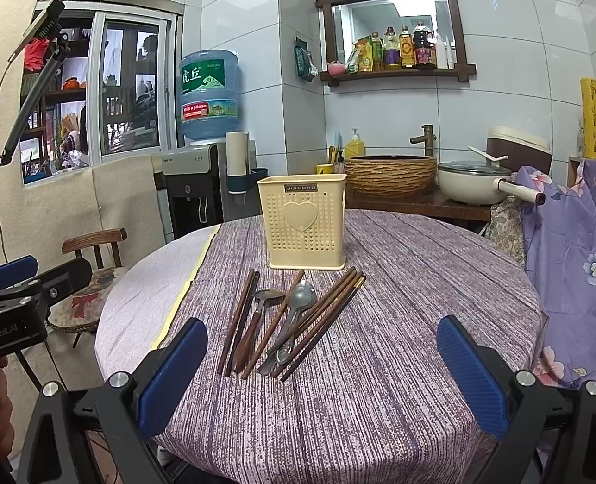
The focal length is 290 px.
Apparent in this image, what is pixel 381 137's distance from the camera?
4.299 ft

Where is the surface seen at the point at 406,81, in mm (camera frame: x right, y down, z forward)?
(513, -783, 1151)

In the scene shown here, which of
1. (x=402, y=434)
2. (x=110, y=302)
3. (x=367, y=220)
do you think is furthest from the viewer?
(x=367, y=220)

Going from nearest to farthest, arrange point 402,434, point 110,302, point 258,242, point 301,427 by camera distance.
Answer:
point 402,434 → point 301,427 → point 110,302 → point 258,242

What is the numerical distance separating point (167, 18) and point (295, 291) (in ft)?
4.754

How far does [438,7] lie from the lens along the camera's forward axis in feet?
2.991

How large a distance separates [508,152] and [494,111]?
32.7cm

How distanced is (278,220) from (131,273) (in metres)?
0.338

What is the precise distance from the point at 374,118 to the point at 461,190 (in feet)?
2.231

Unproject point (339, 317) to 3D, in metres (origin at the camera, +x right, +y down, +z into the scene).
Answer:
(0.052, 0.096, 0.353)

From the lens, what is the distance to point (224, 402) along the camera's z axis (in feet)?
0.755

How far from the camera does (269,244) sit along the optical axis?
1.641 feet

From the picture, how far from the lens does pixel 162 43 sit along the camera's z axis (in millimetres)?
1010

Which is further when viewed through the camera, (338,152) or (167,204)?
(338,152)

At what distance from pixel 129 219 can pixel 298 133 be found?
83.4 cm

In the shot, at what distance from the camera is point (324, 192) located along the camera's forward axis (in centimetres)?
43.8

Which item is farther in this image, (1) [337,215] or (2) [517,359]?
(1) [337,215]

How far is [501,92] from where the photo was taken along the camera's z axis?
3.057 ft

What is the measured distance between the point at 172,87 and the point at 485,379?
149.3 cm

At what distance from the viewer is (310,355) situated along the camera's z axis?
0.289 meters

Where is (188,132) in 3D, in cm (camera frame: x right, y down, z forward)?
(-46.6, -45.6, 107.3)

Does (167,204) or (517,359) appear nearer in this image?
(517,359)

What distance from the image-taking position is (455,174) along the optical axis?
80.6 cm
